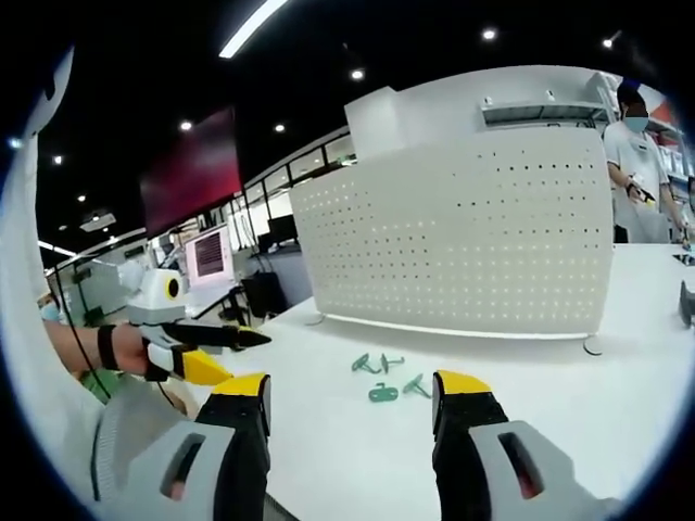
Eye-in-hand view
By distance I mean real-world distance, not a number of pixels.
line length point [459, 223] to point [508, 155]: 149 millimeters
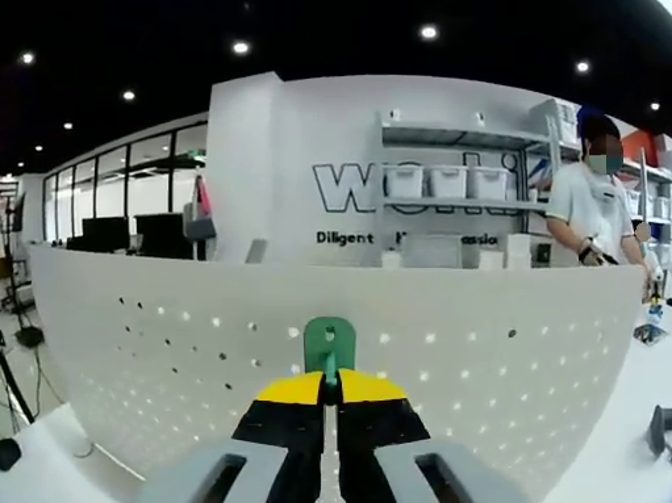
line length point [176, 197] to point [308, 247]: 2141 millimeters
